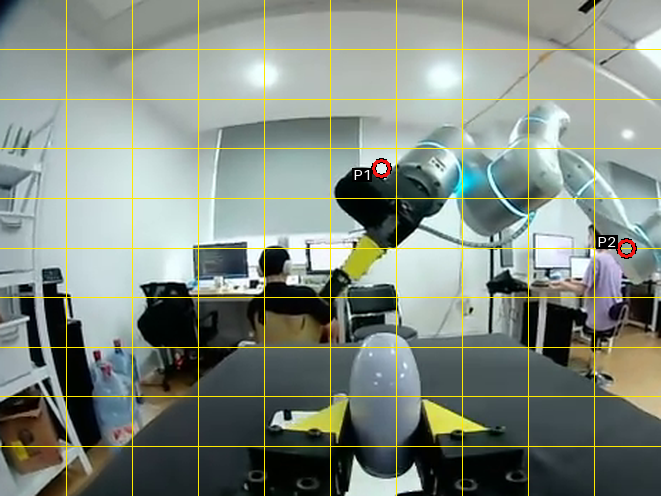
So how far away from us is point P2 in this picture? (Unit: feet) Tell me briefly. About 1.3 feet.
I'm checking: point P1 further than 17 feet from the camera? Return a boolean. False
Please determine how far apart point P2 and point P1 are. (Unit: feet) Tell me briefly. Approximately 8.7 feet.
